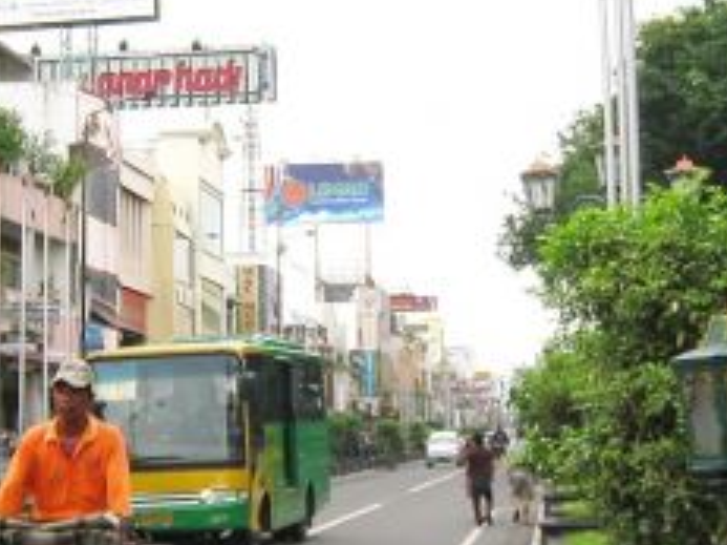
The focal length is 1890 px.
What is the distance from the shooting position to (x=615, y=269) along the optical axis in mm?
8554

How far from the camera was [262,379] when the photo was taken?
2480 centimetres

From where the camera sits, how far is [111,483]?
7.91 m

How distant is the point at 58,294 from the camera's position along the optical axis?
166 feet

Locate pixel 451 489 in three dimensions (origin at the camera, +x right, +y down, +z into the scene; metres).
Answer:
(2.34, 5.80, 50.54)

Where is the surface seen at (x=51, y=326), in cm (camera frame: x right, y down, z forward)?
(-778, 134, 4693)

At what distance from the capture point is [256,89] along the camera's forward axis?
71.9 meters

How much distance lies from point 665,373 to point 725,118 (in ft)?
91.3

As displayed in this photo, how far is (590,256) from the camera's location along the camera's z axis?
28.7 ft

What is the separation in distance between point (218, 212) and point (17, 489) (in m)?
66.2

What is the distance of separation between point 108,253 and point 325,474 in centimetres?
2726

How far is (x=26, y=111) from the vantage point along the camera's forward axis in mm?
54781

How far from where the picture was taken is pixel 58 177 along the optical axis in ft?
158

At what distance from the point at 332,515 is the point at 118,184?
77.8ft

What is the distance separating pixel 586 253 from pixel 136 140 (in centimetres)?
6305

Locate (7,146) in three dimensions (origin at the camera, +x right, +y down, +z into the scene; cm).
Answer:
(-873, -309, 4611)

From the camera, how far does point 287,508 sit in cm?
2622

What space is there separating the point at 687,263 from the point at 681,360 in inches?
81.2
